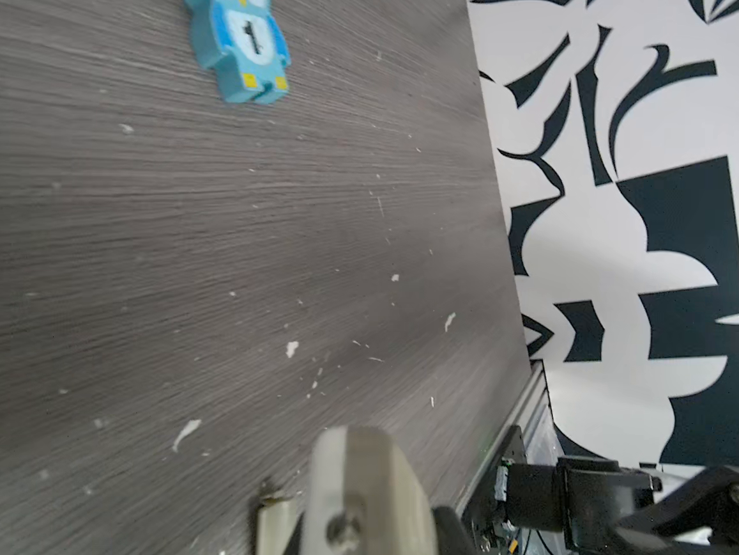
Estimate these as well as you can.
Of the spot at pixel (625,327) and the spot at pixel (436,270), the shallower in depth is the spot at pixel (436,270).
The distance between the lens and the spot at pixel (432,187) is 458mm.
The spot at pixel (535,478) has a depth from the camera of 452mm.
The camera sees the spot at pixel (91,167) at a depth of 173mm.
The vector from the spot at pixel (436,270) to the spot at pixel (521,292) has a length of 363mm.
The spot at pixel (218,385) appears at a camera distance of 207mm.
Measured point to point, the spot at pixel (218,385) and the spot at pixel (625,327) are 664mm apart.
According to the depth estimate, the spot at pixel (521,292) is 745mm from the camera.
